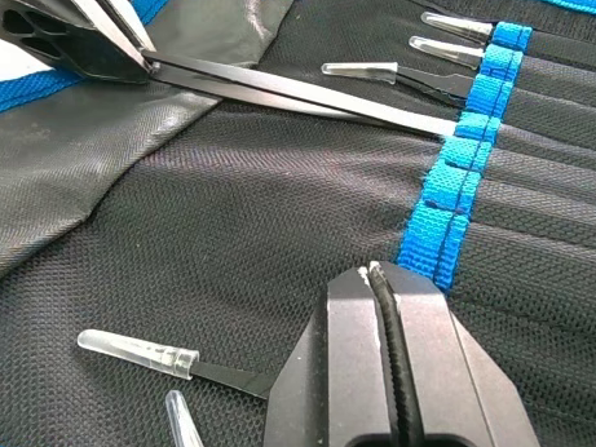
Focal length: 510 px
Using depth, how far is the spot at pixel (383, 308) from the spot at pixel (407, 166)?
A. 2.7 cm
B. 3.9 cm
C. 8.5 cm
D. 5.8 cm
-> D
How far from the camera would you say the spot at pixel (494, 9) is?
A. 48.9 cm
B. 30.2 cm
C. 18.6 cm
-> C
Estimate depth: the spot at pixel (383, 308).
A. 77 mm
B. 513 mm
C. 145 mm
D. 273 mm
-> A
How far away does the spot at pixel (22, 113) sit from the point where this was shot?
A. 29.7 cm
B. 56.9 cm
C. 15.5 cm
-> C
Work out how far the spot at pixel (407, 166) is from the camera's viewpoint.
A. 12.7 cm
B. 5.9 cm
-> A
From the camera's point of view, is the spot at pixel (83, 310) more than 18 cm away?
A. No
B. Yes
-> A
